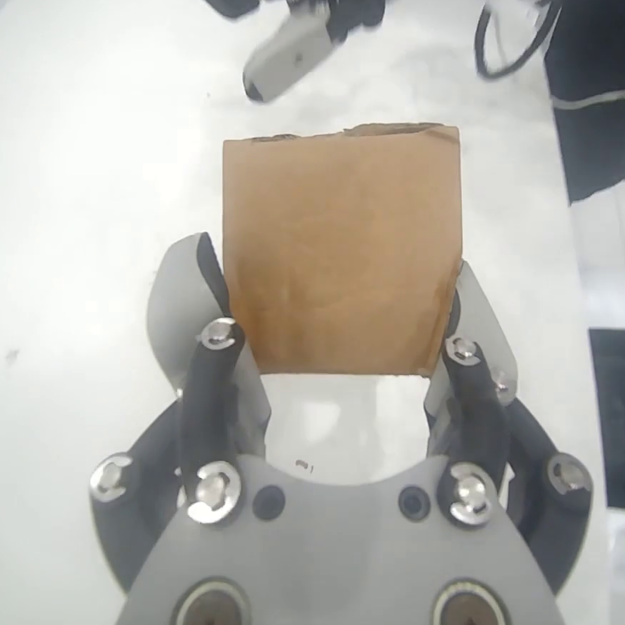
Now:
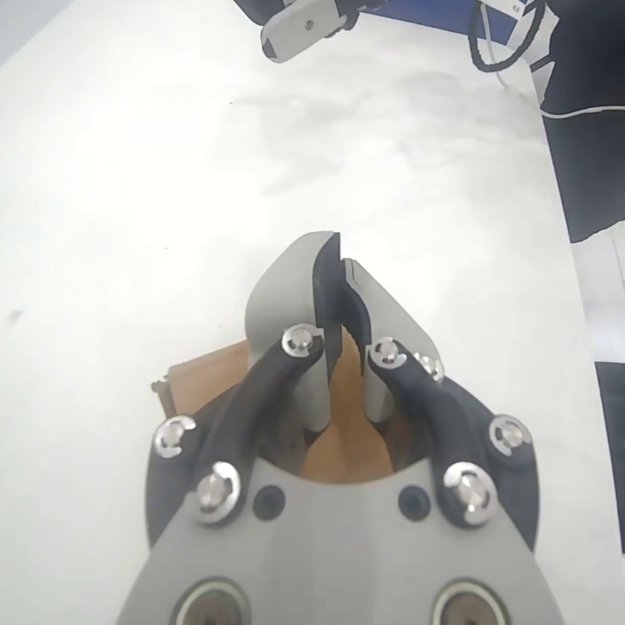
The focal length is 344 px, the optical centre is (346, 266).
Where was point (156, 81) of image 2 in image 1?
[129, 79]
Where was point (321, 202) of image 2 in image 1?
hidden
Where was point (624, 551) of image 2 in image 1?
[611, 504]
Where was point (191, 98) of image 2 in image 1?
[170, 98]
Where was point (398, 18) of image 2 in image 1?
out of view
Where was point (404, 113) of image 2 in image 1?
[402, 99]
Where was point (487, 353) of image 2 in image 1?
hidden
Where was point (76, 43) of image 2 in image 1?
[37, 36]
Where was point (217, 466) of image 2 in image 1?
on the gripper
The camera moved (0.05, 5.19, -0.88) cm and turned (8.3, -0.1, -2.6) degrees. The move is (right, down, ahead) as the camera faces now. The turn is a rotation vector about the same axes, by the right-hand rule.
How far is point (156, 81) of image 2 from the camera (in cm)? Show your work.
Match in image 1: (129, 79)
Lens distortion: too large to triangulate
Estimated depth ≈ 34.0 cm
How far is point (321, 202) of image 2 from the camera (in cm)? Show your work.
Match in image 1: hidden, so can't triangulate
Estimated depth ≈ 29.2 cm
